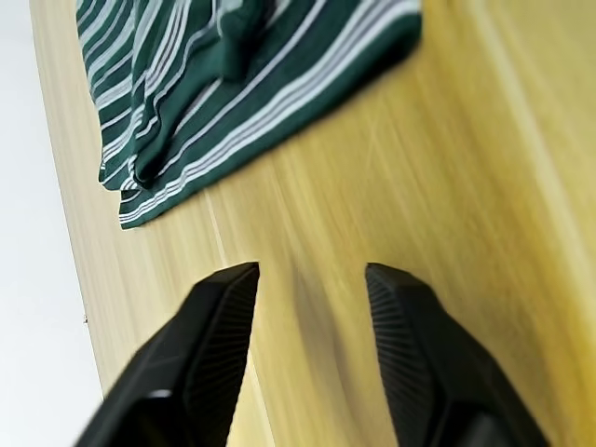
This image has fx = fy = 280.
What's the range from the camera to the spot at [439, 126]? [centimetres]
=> about 8.4 cm
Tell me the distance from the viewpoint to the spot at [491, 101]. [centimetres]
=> about 7.5 cm
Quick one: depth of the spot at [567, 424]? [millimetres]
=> about 72 mm
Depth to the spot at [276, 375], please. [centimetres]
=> about 14.7 cm
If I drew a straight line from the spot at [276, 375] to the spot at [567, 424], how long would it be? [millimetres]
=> about 114 mm
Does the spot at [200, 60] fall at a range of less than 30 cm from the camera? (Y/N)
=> Y
